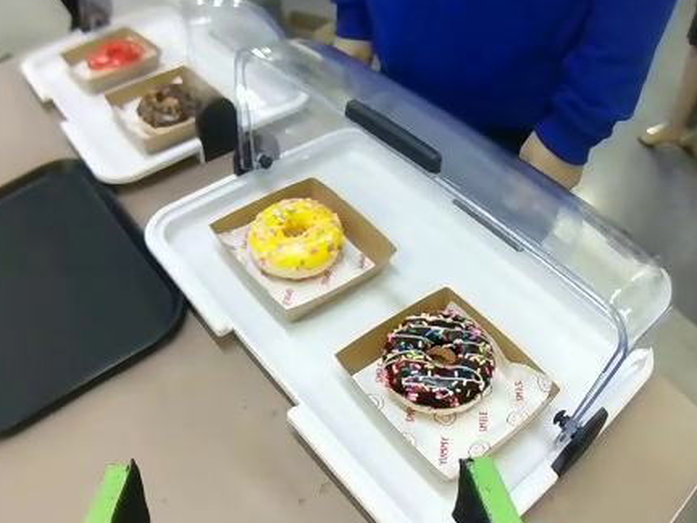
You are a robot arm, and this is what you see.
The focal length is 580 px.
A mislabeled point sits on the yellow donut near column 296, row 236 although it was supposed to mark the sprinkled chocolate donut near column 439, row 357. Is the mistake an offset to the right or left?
left
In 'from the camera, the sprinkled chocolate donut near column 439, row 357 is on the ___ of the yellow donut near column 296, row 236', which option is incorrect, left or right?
left
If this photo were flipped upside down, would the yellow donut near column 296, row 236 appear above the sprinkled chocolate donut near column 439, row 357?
no
